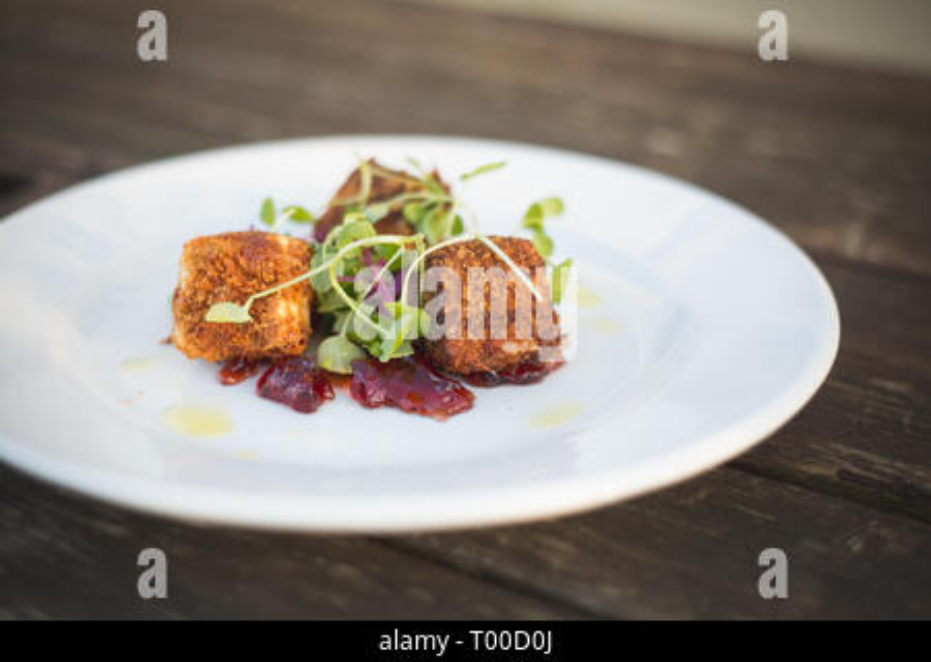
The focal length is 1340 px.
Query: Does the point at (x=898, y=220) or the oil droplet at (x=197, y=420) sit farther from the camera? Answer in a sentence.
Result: I think the point at (x=898, y=220).
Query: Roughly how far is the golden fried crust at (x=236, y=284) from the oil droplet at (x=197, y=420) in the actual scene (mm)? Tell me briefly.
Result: approx 51 millimeters
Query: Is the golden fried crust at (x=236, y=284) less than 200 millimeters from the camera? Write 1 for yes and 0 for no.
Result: 0
